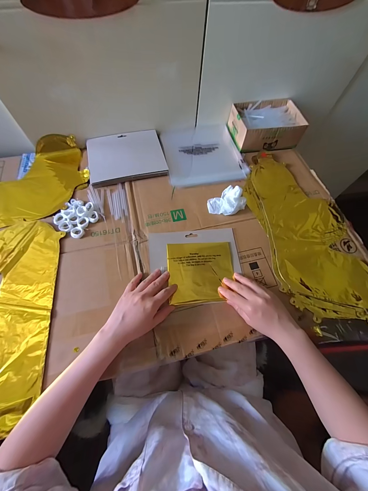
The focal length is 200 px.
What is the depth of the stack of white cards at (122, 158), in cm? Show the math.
Edge pixels: (88, 166), (163, 153)
Actual size ≈ 20.6 cm
Size in pixels = √((163 − 88)² + (166 − 153)²) = 76 px
Distance = focal length × actual size ÷ size in pixels = 200 × 20.6 ÷ 76 = 54.2 cm
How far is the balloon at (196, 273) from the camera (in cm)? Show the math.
Edge pixels: (167, 270), (233, 270)
Actual size ≈ 13.9 cm
Size in pixels = 233 − 167 = 66 px
Distance = focal length × actual size ÷ size in pixels = 200 × 13.9 ÷ 66 = 42.1 cm
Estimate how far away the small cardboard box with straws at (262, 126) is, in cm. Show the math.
Edge pixels: (227, 128), (308, 122)
Actual size ≈ 23.5 cm
Size in pixels = √((308 − 227)² + (128 − 122)²) = 81 px
Distance = focal length × actual size ÷ size in pixels = 200 × 23.5 ÷ 81 = 58.0 cm
